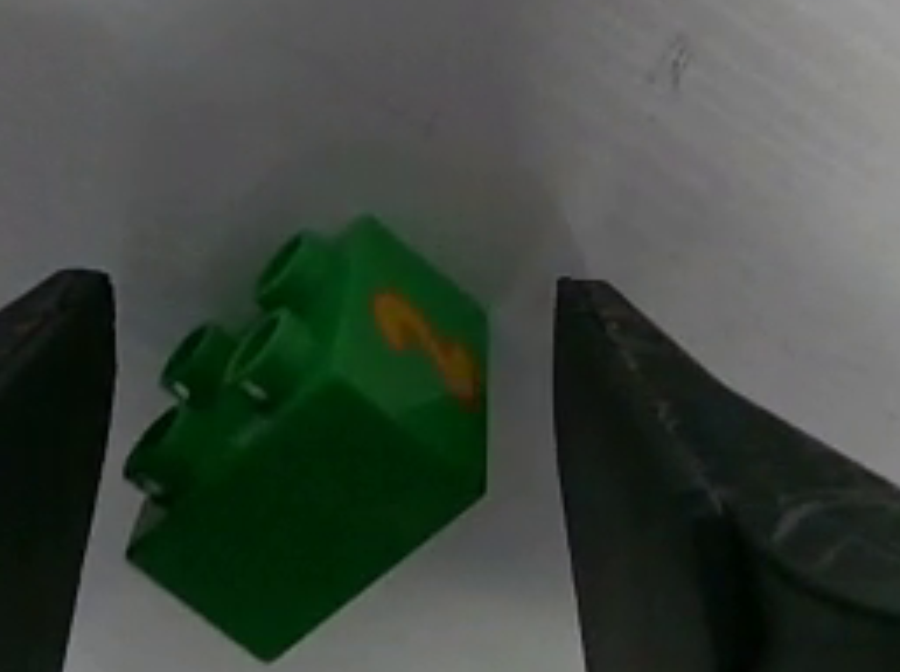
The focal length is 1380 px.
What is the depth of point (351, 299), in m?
0.134
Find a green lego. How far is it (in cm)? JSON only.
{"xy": [320, 439], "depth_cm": 12.6}
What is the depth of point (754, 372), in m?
0.155
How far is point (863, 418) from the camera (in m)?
0.156
